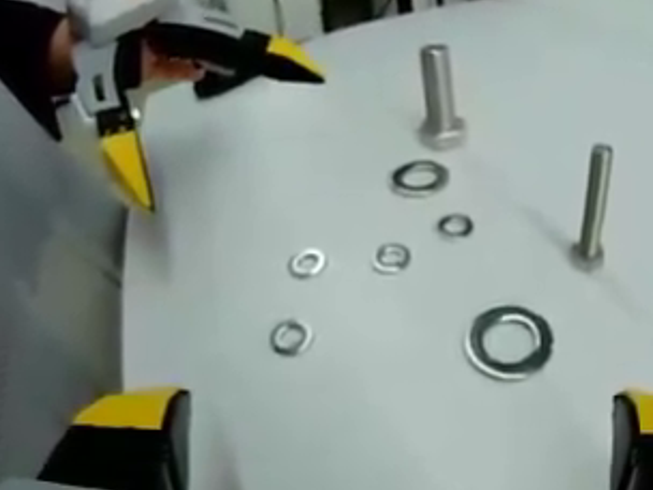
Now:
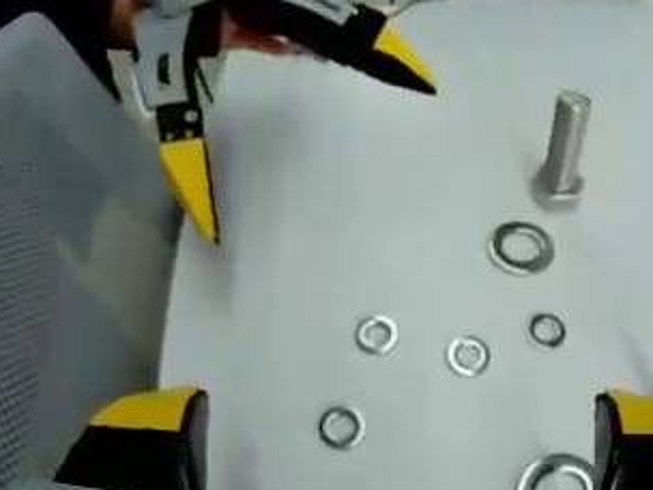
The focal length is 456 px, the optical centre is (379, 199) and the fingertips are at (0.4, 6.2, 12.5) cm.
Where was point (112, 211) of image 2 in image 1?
[56, 249]
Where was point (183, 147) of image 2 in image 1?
[119, 138]
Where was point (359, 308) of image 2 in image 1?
[289, 247]
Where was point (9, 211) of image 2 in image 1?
out of view
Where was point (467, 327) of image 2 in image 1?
[384, 239]
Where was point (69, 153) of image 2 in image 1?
[17, 192]
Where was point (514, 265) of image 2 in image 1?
[416, 189]
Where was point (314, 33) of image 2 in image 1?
[217, 50]
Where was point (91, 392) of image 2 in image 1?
[55, 405]
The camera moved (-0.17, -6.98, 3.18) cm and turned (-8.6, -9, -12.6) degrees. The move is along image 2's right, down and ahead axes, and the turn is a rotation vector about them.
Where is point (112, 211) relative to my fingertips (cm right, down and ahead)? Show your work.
In image 1: (56, 249)
Lens distortion: too large to triangulate
Estimated depth: about 23.2 cm
Right of the camera: about -15.5 cm
Down from the camera: about 0.7 cm
Offset = (right, down, depth) - fingertips = (-15.5, 0.7, 23.2) - (0.4, 6.2, 12.5) = (-15.9, -5.5, 10.7) cm
Would closing now pinch that exact spot? no
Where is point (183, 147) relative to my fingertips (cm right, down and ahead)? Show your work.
In image 1: (119, 138)
Lens distortion: too large to triangulate
Estimated depth: about 19.3 cm
Right of the camera: about -8.9 cm
Down from the camera: about -2.4 cm
Offset = (right, down, depth) - fingertips = (-8.9, -2.4, 19.3) - (0.4, 6.2, 12.5) = (-9.3, -8.6, 6.8) cm
Would closing now pinch that exact spot? no
